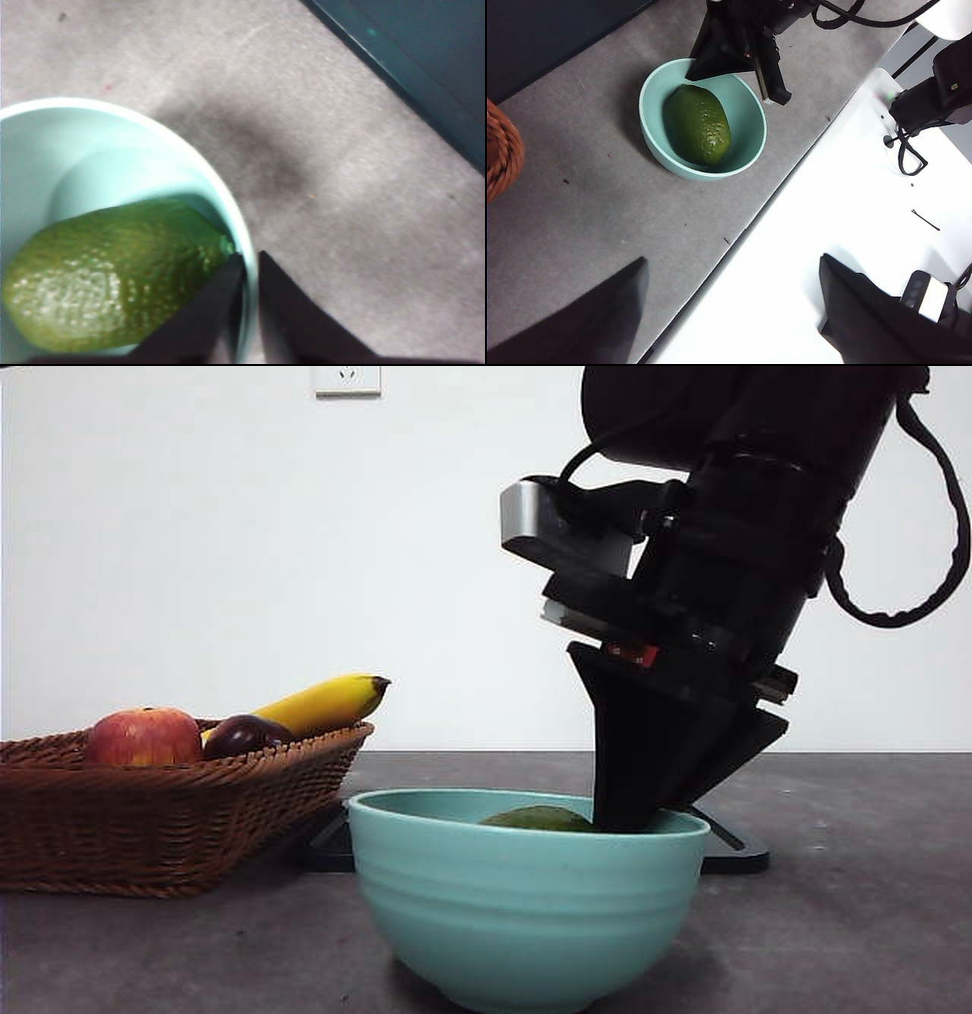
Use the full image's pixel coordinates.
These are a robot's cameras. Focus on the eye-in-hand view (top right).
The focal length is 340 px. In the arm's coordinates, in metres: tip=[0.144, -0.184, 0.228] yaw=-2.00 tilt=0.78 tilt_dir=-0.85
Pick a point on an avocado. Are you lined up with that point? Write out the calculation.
Avocado: pixel (697, 124)
Where the gripper would land if lowered vertically: (649, 289)
Error right in the picture ≈ 0.025 m
Error up in the picture ≈ 0.145 m
Picture right, in the arm's axes = (cos(yaw), sin(yaw)) = (cos(-2.00), sin(-2.00)) = (-0.416, -0.909)
Picture up, in the arm's axes = (-sin(yaw), cos(yaw)) = (0.909, -0.416)
Move = error right × picture right + error up × picture up = 0.025 × (-0.416, -0.909) + 0.145 × (0.909, -0.416) = (0.121, -0.083) m
New position = tip + move = (0.144, -0.184) + (0.121, -0.083) = (0.265, -0.267) m
Distance to move = √(0.121² + (-0.083)²) = 0.147 m
Lined up (within 0.02 m)? 0.147 ≥ 0.02, so no
